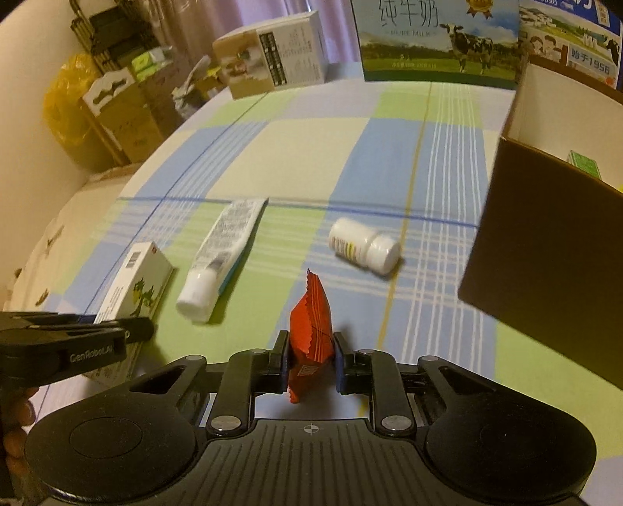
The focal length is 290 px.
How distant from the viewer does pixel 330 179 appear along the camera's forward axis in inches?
10.96

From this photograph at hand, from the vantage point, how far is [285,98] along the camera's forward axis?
0.433 m

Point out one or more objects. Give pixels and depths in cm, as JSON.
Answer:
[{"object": "tan box", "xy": [269, 54], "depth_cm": 40.2}, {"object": "open brown cardboard box", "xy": [545, 233], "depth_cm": 9.7}, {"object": "small white bottle", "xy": [364, 243], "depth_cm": 19.5}, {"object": "white tube", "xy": [219, 253], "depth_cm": 22.8}, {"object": "red sachet", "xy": [311, 323], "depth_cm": 12.1}]

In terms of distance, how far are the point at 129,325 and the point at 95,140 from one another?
1439mm

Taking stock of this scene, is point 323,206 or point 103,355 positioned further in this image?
point 323,206

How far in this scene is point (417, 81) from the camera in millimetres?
393

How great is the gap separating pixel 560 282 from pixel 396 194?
0.168 m

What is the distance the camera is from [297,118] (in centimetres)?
37.5

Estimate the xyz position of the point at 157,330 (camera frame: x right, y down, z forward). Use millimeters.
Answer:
(-128, 50, 216)

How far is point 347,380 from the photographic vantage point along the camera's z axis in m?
0.093

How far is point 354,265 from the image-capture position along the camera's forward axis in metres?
0.214

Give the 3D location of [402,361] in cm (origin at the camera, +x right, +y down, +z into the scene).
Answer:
(5.6, 5.5, 16.5)

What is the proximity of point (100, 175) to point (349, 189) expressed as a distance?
152.2cm

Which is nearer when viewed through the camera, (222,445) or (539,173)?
(222,445)

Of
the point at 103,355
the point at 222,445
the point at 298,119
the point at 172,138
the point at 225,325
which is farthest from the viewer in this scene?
the point at 172,138

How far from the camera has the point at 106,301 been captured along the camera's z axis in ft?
0.631

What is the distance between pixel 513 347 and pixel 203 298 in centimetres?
21.2

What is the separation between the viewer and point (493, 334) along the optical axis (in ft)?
0.518
